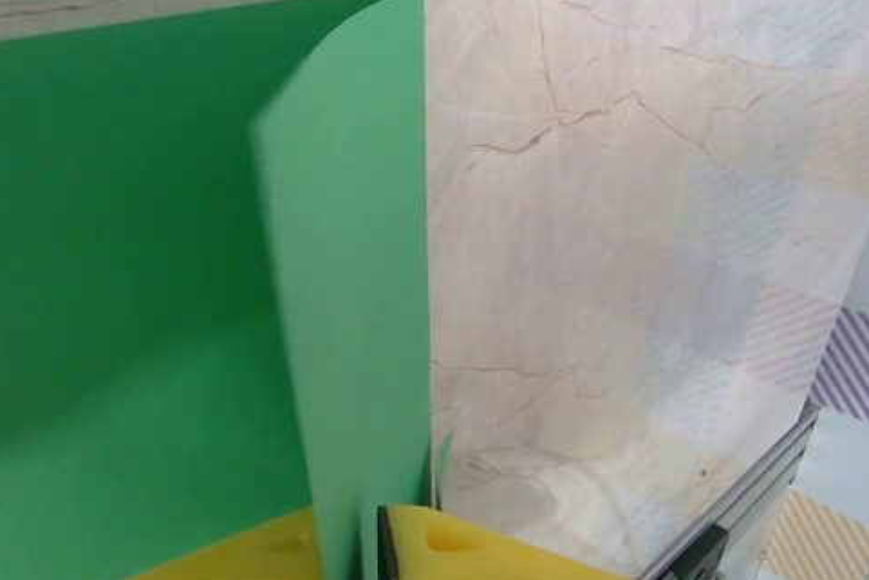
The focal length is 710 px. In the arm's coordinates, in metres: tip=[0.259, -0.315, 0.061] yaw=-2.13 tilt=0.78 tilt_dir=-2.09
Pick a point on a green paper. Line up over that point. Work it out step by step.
Green paper: pixel (102, 291)
Going straight down, the gripper lands at: (187, 408)
Error right in the picture ≈ -0.011 m
Error up in the picture ≈ 0.026 m
Picture right, in the arm's axes = (cos(yaw), sin(yaw)) = (cos(-2.13), sin(-2.13)) = (-0.531, -0.848)
Picture up, in the arm's axes = (-sin(yaw), cos(yaw)) = (0.848, -0.531)
Move = error right × picture right + error up × picture up = -0.011 × (-0.531, -0.848) + 0.026 × (0.848, -0.531) = (0.028, -0.004) m
Goal = tip + move = (0.259, -0.315) + (0.028, -0.004) = (0.287, -0.319) m
Length of the move = √(0.028² + (-0.004)²) = 0.028 m
Lined up before the move (within 0.02 m)? 0.028 ≥ 0.02, so no
